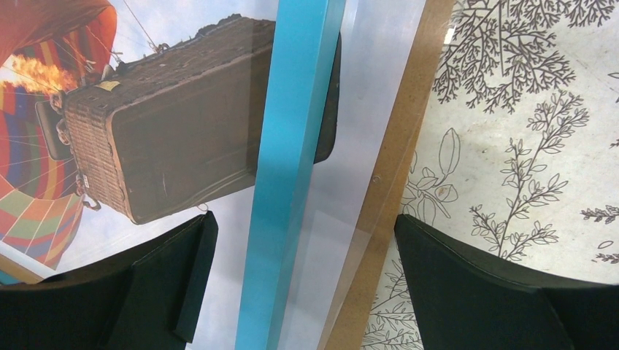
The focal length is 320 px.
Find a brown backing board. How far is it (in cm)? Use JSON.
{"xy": [351, 304], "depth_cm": 17.5}
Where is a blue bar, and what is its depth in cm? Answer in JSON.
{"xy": [308, 21], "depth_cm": 11.3}
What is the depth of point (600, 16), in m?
0.11
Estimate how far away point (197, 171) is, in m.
0.18
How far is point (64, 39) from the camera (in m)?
0.19
